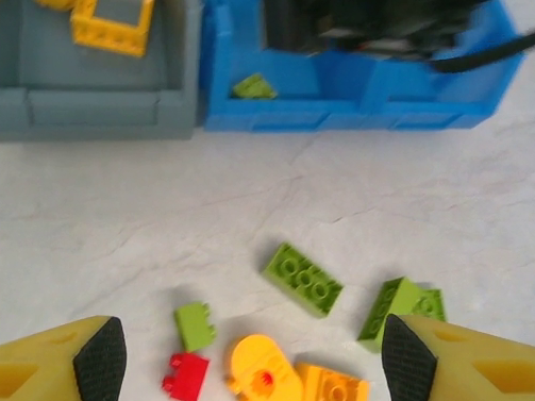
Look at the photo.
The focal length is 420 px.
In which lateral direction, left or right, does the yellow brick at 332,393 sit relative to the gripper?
right
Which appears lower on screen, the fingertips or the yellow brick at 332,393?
the yellow brick at 332,393
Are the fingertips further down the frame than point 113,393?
no
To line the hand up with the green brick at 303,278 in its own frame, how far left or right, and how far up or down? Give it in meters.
0.045 m right, 0.157 m down
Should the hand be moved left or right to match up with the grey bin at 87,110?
left
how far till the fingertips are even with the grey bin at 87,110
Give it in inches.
around 9.3 in
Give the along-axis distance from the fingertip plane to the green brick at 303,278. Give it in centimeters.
around 21.3 cm
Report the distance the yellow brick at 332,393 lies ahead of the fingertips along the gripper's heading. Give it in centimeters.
around 15.1 cm
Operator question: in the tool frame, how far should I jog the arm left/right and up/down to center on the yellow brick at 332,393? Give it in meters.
0.064 m right, 0.220 m down
